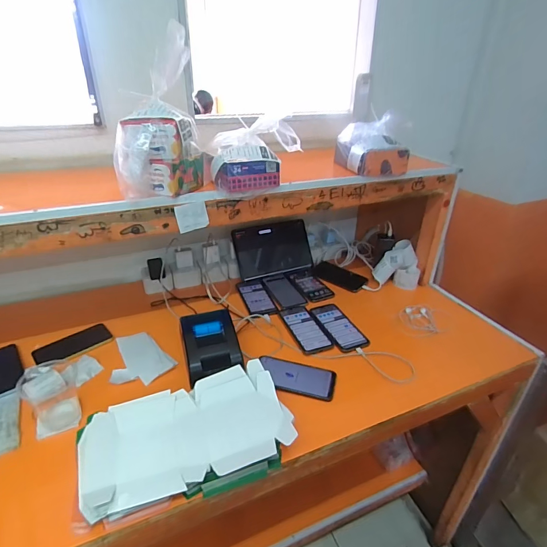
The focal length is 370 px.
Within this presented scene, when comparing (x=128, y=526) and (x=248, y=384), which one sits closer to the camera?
(x=128, y=526)

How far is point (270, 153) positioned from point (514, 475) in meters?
1.201

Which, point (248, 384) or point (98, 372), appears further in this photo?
point (98, 372)

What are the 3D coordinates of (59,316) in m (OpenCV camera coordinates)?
(-0.549, 0.111, 0.940)

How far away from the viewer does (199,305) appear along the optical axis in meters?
0.943

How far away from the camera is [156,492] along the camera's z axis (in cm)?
52.0

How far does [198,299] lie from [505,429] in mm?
871

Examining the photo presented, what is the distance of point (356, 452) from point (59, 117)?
977mm

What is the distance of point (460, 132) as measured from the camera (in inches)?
50.86

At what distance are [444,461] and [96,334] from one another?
1.157 metres

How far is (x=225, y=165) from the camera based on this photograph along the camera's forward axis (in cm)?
68.0

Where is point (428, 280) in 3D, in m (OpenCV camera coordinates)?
(0.456, 0.019, 1.078)

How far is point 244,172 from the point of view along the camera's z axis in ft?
2.290

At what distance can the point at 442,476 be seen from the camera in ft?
4.071

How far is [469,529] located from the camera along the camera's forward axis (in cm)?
113.3

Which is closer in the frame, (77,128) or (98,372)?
(98,372)

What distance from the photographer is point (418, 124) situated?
4.811 ft

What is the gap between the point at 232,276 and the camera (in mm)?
1091

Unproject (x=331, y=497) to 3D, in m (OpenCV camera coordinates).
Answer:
(0.193, 0.753, 1.226)

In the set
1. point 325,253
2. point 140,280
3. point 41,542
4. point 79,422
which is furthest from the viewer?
point 325,253

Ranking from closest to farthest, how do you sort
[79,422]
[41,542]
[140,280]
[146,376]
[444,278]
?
[41,542], [79,422], [146,376], [140,280], [444,278]

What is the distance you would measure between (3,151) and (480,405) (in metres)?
1.229

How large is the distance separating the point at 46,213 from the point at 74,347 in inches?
13.40
